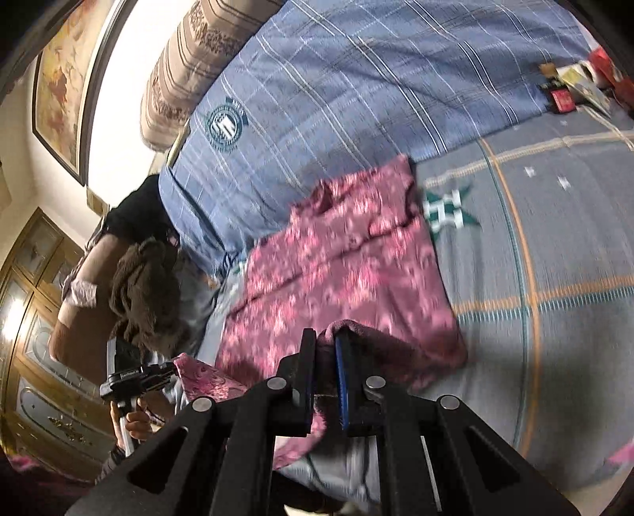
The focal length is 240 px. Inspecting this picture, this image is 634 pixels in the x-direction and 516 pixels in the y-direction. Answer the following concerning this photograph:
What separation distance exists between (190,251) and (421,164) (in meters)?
0.78

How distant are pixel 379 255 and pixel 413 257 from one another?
0.04m

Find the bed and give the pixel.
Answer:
[535, 337]

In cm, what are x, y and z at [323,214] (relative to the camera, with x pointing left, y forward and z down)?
(-0.6, 43.8, -9.9)

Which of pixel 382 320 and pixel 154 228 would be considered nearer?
pixel 382 320

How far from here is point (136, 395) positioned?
0.26m

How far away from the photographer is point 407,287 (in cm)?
23.2

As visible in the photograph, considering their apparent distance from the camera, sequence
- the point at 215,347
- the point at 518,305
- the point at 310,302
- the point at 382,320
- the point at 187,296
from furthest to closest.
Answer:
the point at 187,296 > the point at 215,347 > the point at 310,302 > the point at 382,320 > the point at 518,305

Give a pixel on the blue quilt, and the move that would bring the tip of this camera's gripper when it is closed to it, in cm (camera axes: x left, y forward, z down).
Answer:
[356, 87], offset (-6.3, 21.7, -36.3)

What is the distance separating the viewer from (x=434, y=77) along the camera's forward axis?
0.27m

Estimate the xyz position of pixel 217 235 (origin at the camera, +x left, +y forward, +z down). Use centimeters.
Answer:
(33.5, 73.5, -11.0)

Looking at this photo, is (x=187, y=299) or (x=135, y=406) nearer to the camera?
(x=135, y=406)

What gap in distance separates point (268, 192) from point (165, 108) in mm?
467

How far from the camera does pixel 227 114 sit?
0.49 meters

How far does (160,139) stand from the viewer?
608mm

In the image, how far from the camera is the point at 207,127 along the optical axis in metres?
0.53

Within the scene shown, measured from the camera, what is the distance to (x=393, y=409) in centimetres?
6.1

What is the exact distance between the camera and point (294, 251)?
16.56 inches

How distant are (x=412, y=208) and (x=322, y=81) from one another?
0.31 meters
